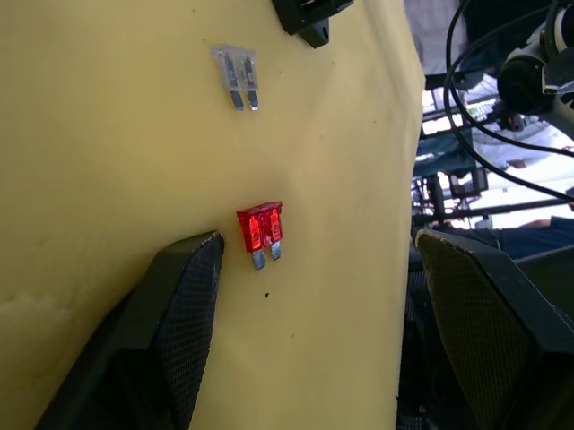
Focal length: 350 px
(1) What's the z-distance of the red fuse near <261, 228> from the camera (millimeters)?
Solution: 105 mm.
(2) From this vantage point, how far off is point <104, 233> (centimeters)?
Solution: 7.2 cm.
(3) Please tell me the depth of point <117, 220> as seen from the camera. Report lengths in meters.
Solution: 0.075 m.
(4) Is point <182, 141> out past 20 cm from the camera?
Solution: No.
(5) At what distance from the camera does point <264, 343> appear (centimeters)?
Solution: 10.3 cm.
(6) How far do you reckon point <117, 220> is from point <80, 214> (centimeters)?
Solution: 0.8 cm.
